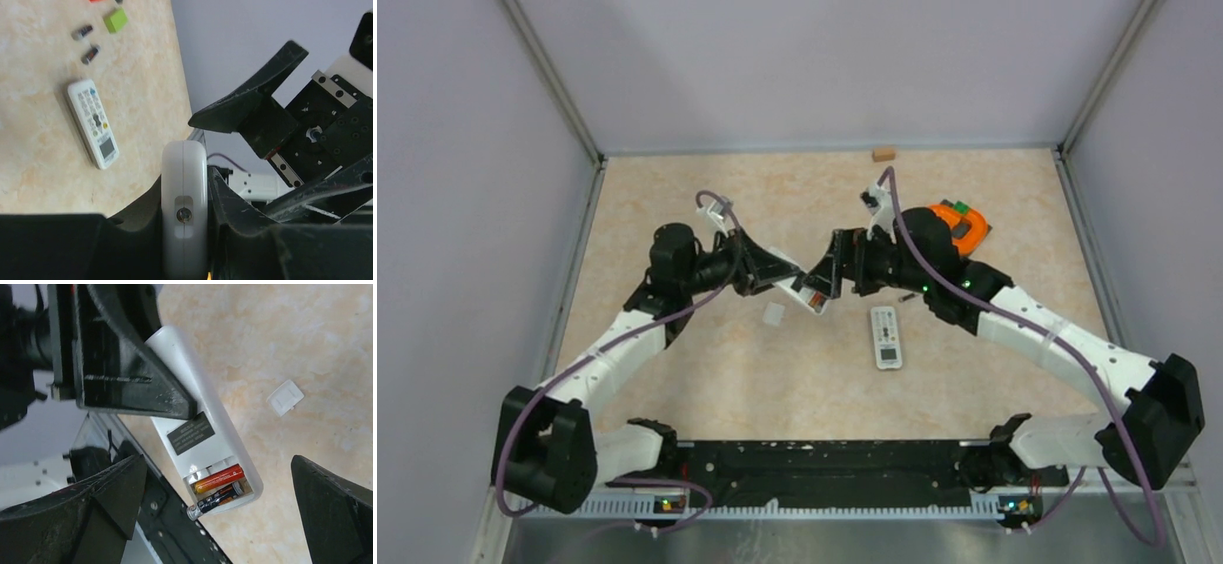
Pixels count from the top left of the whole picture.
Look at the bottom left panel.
Does the end effector need a leftward or rightward shift to align with the white remote control @ (200, 424)?
Answer:
left
How far forward is the white remote control @ (200, 424), measured from the fingertips along where the gripper points? Use cm. Leave out the unit.
Answer:
2.8
How big is the gap between the gripper tips and the orange-red battery @ (220, 478)? Use cm. Leave out the unit.
Answer:
2.6
